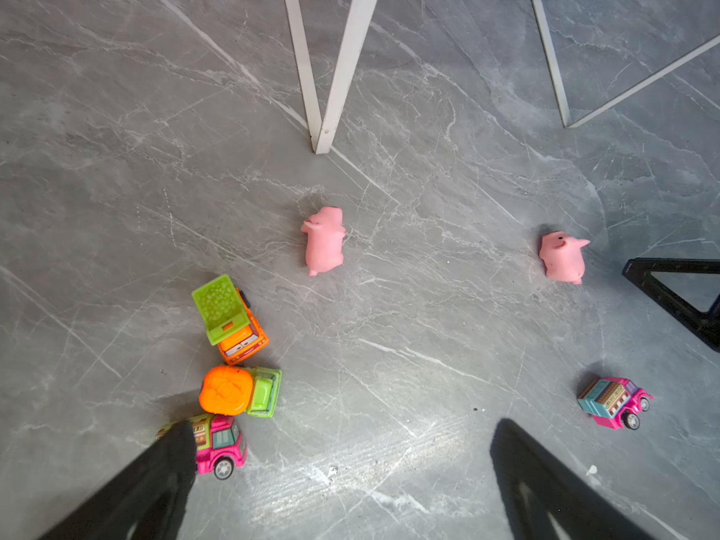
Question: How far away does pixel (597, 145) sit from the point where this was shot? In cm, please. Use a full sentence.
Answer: Along the camera's viewing axis, pixel (597, 145) is 35.1cm out.

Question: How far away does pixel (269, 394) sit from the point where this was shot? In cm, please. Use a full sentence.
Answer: Along the camera's viewing axis, pixel (269, 394) is 19.4cm out.

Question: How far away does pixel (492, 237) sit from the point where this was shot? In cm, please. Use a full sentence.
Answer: Along the camera's viewing axis, pixel (492, 237) is 29.3cm out.

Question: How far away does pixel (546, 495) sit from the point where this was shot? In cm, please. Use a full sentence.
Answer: Along the camera's viewing axis, pixel (546, 495) is 7.6cm out.

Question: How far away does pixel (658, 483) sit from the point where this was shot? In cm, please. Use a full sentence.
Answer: Along the camera's viewing axis, pixel (658, 483) is 31.6cm out.

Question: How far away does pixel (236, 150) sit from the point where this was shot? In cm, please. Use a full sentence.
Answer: Along the camera's viewing axis, pixel (236, 150) is 23.1cm out.

